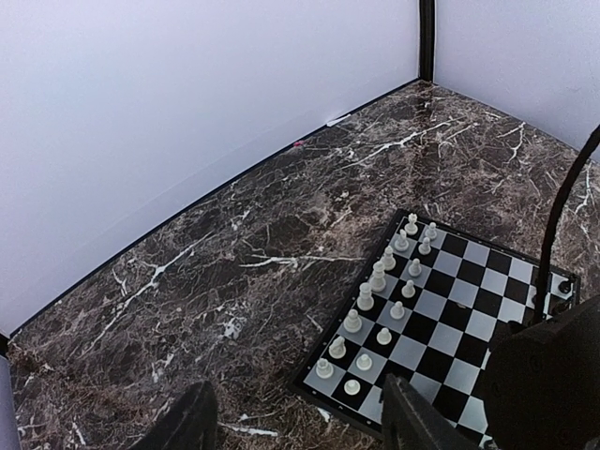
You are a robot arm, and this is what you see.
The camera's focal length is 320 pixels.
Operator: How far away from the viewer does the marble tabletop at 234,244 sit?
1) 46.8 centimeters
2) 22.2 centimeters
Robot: 1)
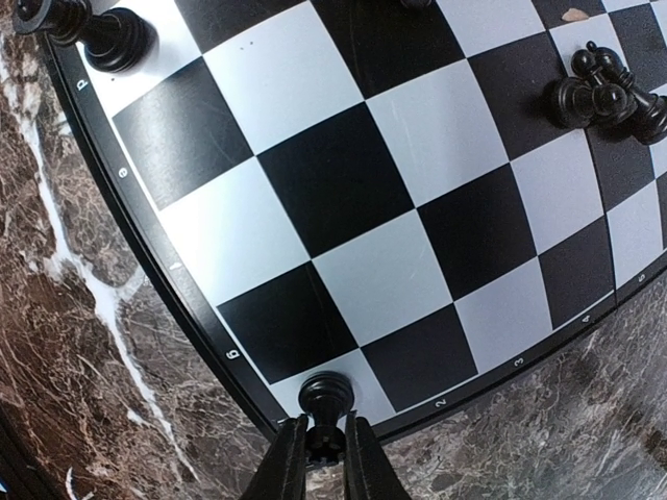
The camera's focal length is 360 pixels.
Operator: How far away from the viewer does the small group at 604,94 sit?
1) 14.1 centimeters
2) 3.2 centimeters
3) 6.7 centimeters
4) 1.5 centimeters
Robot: 3)
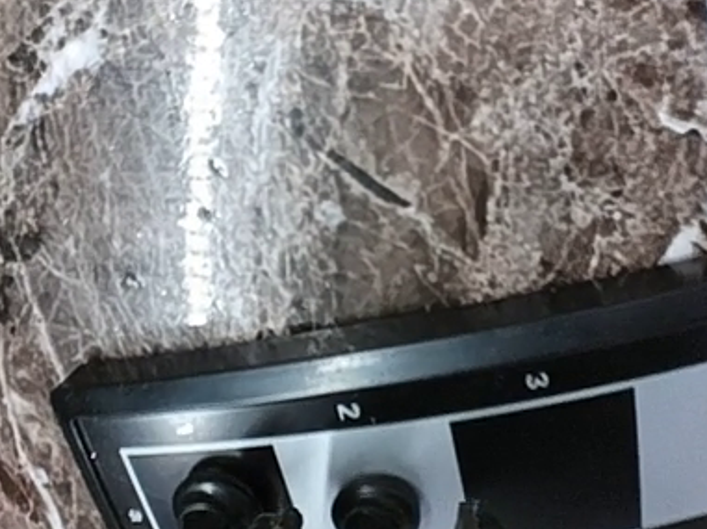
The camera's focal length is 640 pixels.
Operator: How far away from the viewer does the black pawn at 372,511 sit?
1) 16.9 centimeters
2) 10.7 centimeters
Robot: 2)
